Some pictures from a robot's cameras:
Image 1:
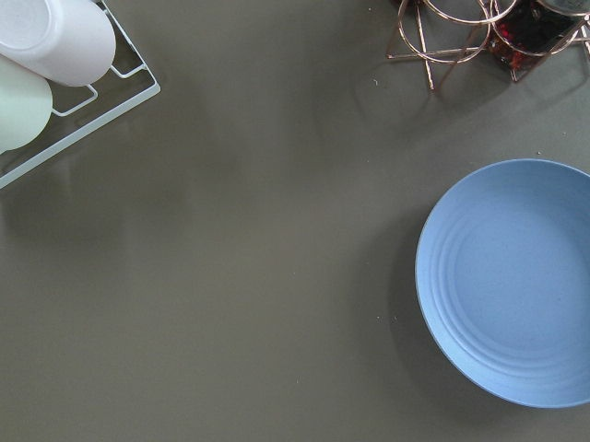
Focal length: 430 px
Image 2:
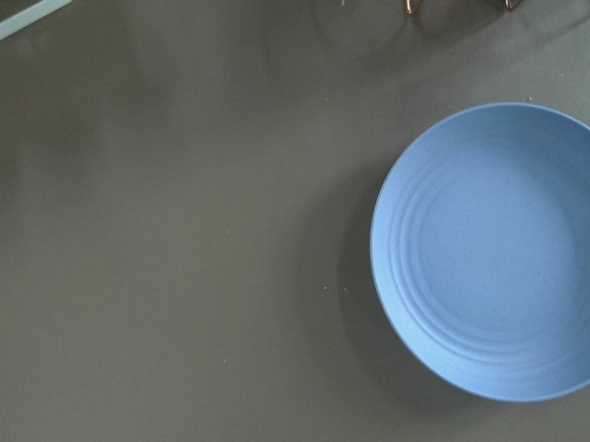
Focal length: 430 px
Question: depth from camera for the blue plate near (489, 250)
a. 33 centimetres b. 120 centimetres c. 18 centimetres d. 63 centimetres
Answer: a. 33 centimetres

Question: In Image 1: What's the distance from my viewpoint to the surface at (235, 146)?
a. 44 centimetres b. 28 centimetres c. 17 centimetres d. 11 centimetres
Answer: a. 44 centimetres

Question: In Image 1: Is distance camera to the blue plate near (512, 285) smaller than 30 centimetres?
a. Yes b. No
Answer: b. No

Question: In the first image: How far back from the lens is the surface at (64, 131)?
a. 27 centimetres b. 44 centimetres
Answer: b. 44 centimetres

